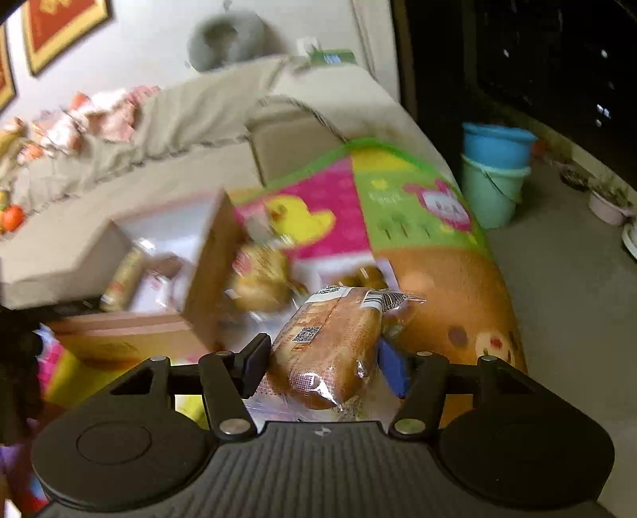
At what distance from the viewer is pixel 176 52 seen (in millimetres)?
892

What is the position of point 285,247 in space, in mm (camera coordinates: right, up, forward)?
(-45, 26, 348)

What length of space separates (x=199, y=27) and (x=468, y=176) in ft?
4.12

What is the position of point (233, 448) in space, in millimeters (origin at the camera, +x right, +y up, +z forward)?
(-18, -35, 49)

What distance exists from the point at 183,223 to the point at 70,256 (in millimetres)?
579

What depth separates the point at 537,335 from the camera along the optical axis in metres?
0.77

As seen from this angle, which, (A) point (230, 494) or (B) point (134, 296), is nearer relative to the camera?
(A) point (230, 494)

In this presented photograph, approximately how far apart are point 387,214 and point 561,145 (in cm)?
230.8

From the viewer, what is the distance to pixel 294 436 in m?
0.05

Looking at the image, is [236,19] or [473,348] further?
[236,19]

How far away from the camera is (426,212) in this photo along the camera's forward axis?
365 mm

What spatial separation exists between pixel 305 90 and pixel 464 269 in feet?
1.33

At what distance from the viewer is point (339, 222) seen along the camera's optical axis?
36.9 cm

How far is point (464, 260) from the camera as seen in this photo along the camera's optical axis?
11.90 inches

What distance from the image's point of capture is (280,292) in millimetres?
268

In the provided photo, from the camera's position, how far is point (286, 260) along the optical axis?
0.28 m

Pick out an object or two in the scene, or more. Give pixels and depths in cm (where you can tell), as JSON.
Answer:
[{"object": "box", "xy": [207, 263], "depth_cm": 26.9}, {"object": "wrapped bread bun", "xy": [331, 343]}, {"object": "mat", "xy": [398, 207], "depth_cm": 37.9}]

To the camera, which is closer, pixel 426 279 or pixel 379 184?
pixel 426 279
